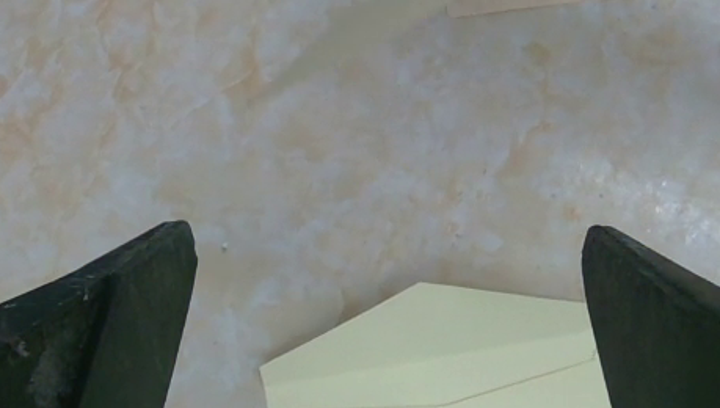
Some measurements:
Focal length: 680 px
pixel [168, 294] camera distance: 14 centimeters
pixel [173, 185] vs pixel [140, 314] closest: Pixel [140, 314]
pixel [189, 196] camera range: 47 centimeters
